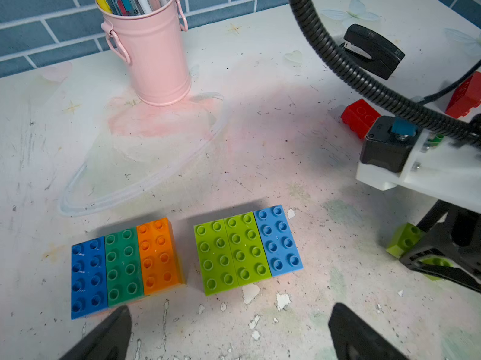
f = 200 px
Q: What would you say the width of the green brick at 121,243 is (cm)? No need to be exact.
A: 3
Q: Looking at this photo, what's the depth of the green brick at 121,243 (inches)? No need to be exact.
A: 8
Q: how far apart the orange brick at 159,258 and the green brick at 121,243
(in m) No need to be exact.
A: 0.04
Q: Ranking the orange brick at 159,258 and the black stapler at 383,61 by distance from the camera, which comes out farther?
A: black stapler
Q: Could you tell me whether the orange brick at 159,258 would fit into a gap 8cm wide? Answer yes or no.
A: yes
